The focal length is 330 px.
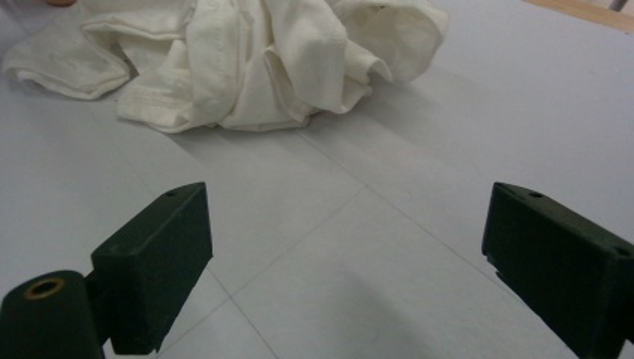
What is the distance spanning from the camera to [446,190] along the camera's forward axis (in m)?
0.18

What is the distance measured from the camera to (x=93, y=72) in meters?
0.25

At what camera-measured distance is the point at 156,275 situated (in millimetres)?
68

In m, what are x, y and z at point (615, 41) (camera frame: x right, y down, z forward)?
(0.258, -0.120, 0.278)

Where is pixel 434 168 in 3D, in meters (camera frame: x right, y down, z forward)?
(0.070, -0.007, 0.192)

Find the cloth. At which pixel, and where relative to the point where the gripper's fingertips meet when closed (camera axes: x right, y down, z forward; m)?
(247,60), offset (-0.047, -0.075, 0.070)

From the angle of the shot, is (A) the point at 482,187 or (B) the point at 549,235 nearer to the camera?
(B) the point at 549,235

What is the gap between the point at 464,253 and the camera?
0.517ft

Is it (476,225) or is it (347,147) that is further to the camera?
(347,147)

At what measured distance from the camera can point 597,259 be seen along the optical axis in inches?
2.46

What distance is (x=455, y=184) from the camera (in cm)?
18.4

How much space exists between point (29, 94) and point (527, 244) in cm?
32.3

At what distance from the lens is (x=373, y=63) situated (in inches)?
6.99

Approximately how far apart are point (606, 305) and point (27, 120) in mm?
310

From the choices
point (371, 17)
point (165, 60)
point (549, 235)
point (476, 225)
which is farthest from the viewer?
point (165, 60)

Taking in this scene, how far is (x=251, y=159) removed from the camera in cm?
19.9

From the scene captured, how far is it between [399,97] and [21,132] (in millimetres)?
261

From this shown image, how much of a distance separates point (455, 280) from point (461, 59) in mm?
194
